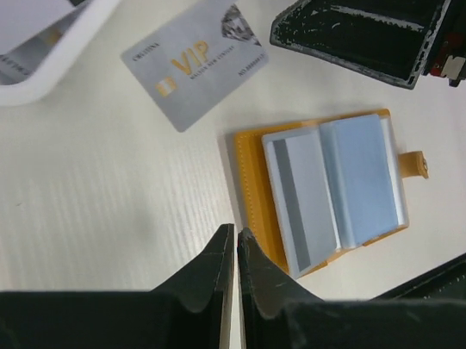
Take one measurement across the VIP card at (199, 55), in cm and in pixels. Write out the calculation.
Physical size ~ 5.3 cm
Edge pixels: (172, 20), (229, 93)
Apparent size = sqrt((229 - 172)**2 + (93 - 20)**2) = 93 px
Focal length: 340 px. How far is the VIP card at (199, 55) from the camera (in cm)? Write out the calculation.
Depth = focal length * physical size / apparent size = 340 * 5.3 / 93 = 19.4 cm
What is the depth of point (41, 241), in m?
0.164
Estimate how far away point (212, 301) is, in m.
0.072
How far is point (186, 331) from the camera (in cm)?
4.5
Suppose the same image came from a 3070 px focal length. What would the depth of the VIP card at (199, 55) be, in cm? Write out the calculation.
Depth = focal length * physical size / apparent size = 3070 * 5.3 / 93 = 175.0 cm
